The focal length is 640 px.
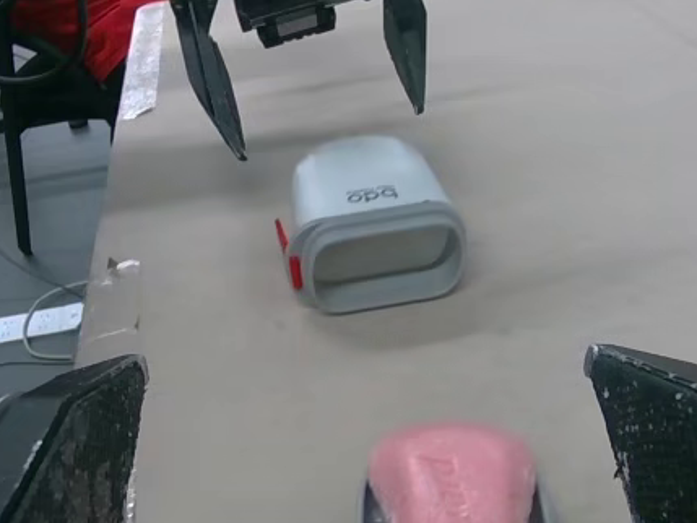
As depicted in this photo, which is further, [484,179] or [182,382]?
[484,179]

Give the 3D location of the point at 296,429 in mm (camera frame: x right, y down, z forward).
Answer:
(-18, 58, 218)

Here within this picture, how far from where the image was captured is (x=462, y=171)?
13.36 inches

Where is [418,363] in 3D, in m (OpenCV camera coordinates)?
(0.026, 0.038, 0.240)

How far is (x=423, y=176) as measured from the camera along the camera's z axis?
0.867 ft

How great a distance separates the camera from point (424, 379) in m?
0.233

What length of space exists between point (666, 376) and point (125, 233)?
28.8cm

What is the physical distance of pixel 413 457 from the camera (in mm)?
184

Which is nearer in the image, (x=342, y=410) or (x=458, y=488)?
(x=458, y=488)

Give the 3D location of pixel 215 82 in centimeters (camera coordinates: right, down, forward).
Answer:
(-6.0, -8.0, 28.8)

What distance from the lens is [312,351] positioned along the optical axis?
0.247 m

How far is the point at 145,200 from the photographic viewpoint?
0.345 meters

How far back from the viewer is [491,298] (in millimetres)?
266

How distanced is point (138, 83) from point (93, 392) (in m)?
0.438

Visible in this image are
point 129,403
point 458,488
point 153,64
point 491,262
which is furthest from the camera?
point 153,64

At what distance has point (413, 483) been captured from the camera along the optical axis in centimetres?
17.8

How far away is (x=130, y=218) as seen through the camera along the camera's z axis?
1.093 feet

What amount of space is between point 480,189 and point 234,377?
16.1 cm

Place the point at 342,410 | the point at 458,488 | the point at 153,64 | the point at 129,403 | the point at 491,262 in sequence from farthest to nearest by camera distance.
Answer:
the point at 153,64 → the point at 491,262 → the point at 342,410 → the point at 458,488 → the point at 129,403

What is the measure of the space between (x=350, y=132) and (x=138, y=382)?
0.303 m

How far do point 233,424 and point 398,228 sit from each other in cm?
9.6

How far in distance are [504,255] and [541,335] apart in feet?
0.165

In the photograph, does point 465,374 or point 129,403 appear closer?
point 129,403
